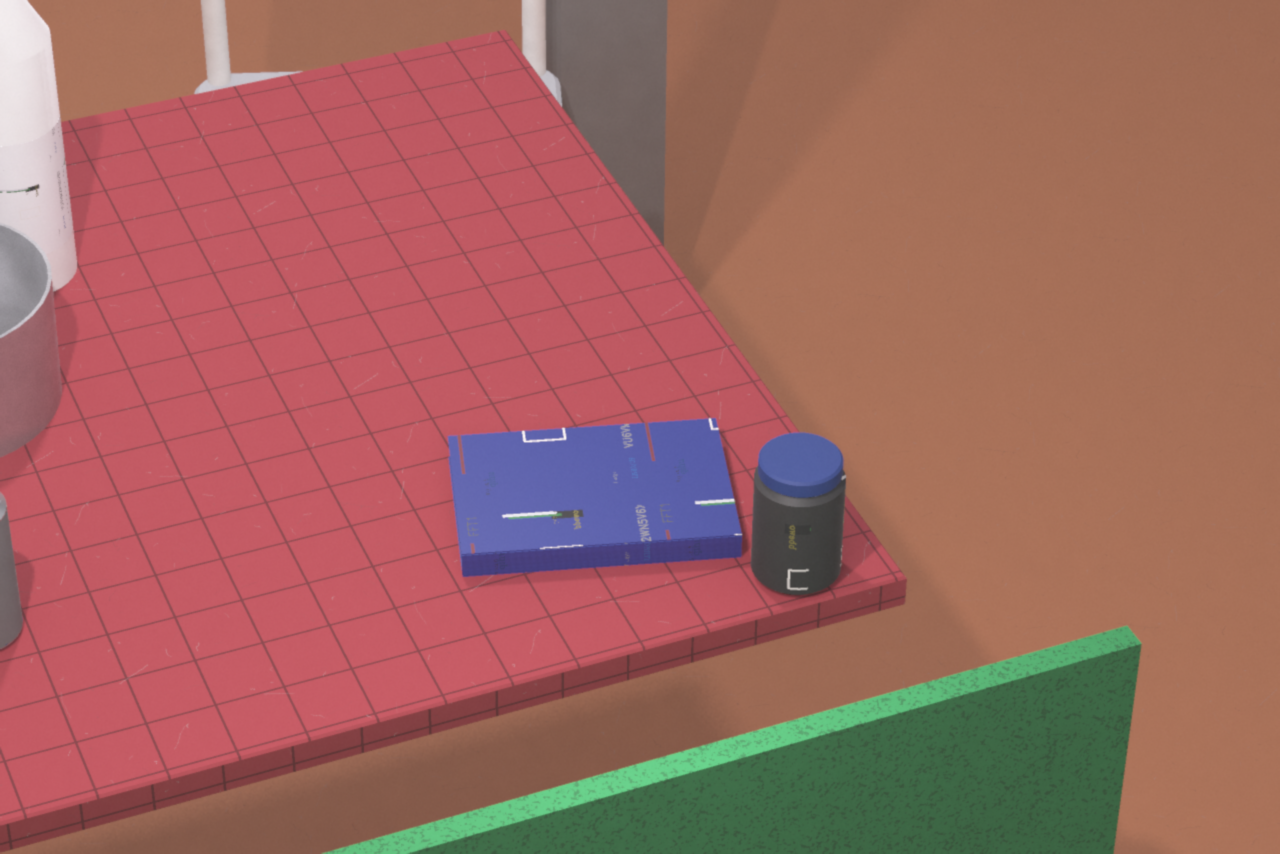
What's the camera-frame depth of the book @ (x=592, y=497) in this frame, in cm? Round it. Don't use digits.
two hundred sixty-two centimetres
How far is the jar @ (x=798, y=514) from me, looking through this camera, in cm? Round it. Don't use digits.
two hundred fifty centimetres
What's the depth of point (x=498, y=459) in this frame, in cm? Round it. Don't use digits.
two hundred sixty-five centimetres
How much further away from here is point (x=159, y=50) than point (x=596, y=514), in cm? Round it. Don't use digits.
two hundred thirty-five centimetres
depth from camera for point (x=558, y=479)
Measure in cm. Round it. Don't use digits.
two hundred sixty-three centimetres
